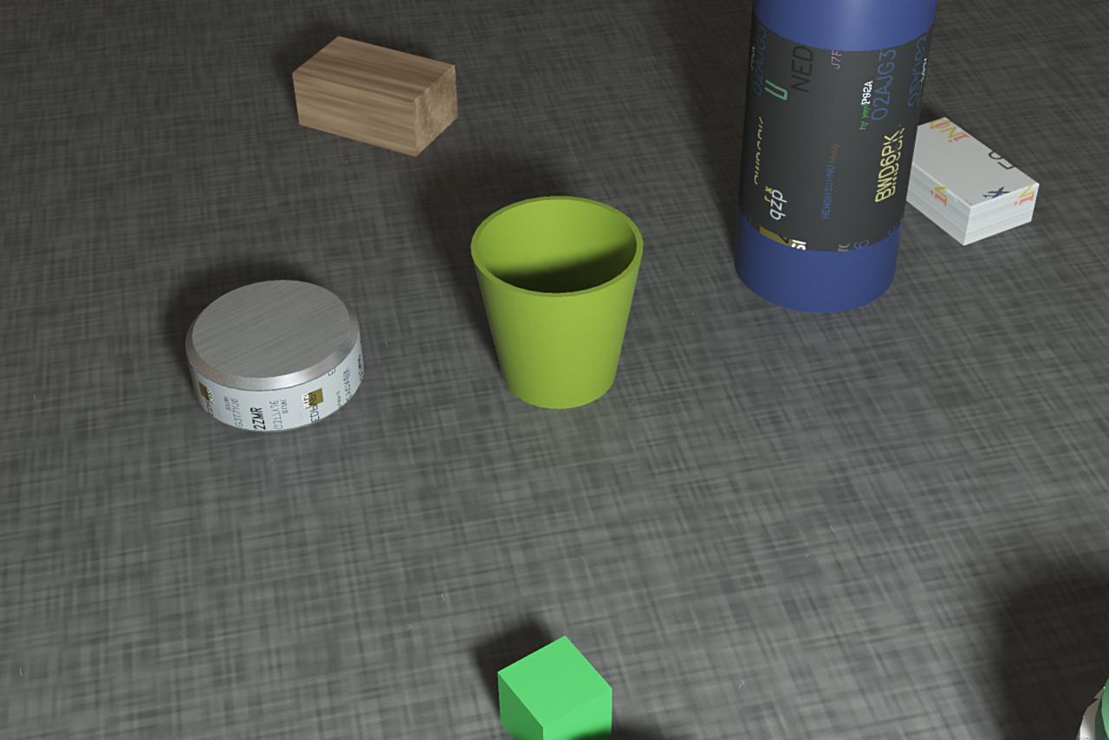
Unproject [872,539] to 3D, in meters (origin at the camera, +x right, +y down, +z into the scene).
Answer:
(0.143, 0.076, 0.701)

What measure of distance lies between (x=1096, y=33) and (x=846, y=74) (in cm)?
40.2

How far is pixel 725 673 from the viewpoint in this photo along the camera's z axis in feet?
2.114

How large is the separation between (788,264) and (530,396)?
156 mm

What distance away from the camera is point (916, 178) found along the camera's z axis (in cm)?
88.8

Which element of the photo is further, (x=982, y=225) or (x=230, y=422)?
(x=982, y=225)

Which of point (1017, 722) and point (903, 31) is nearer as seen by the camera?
point (1017, 722)

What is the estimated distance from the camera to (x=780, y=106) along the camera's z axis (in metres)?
0.760

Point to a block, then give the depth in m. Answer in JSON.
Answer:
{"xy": [376, 95], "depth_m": 0.933}

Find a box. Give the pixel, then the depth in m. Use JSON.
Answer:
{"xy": [967, 185], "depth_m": 0.869}

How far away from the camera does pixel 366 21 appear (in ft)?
3.550

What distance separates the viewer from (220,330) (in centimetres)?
76.6

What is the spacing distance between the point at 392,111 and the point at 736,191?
0.211m

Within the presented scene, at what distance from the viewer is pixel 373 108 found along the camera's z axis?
0.941m

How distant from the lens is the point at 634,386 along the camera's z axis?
2.569 feet

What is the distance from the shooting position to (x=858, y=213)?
0.787 m

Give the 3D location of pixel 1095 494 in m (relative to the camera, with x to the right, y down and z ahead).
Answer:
(0.250, 0.057, 0.720)

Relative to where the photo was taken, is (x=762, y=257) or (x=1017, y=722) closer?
(x=1017, y=722)

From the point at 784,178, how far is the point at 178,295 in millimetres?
331
